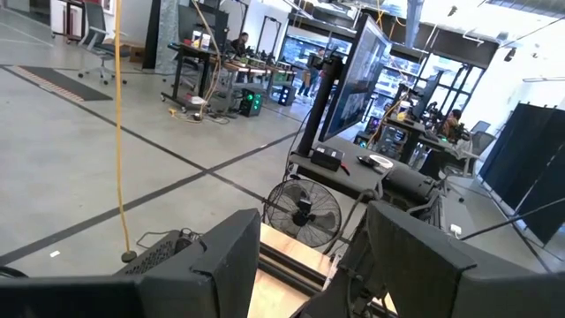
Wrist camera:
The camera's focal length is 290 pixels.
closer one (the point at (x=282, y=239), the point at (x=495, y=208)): point at (x=282, y=239)
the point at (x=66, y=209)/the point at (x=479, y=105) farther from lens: point at (x=479, y=105)
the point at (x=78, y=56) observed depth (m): 5.1
